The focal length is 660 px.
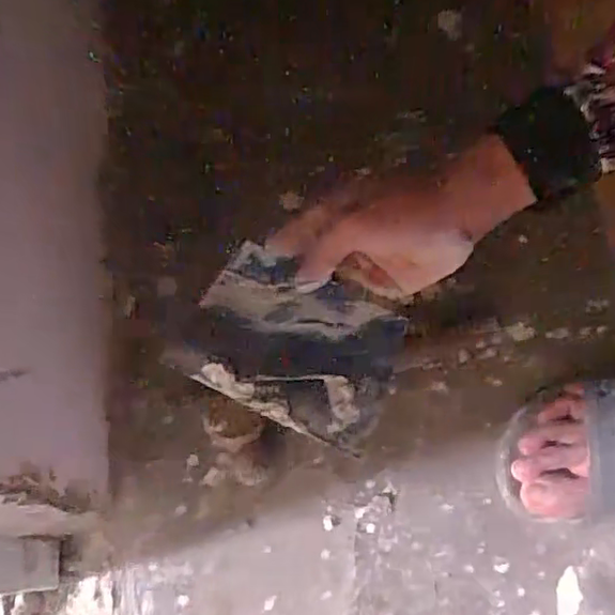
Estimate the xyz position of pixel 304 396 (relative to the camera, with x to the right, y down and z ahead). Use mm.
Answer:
(-2, 60, 427)

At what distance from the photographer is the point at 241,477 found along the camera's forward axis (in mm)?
554

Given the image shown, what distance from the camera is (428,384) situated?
586mm

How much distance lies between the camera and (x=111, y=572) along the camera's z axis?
20.43 inches

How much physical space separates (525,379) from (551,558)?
0.152 metres

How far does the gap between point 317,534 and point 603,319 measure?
0.321 m

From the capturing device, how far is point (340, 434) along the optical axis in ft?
1.397

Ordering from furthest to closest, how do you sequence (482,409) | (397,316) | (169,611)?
(482,409), (169,611), (397,316)

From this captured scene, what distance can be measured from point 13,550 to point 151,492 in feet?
0.365

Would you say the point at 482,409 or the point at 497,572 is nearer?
the point at 497,572

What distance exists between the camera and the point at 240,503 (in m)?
0.543

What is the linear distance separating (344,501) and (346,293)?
0.198m

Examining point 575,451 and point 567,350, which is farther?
point 567,350

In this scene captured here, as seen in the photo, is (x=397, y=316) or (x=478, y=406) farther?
(x=478, y=406)

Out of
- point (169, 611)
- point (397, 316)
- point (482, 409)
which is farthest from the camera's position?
point (482, 409)

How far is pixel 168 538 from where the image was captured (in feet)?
1.714

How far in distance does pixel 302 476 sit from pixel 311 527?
0.142 ft

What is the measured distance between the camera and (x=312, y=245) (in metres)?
0.438

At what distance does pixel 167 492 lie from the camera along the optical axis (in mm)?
539

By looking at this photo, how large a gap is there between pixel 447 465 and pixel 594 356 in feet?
0.544

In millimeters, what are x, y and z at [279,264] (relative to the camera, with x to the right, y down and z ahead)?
(-19, -27, 442)

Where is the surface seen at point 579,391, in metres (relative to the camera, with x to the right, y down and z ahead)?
(0.226, 0.073, 0.553)

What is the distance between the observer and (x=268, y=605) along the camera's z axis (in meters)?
0.511
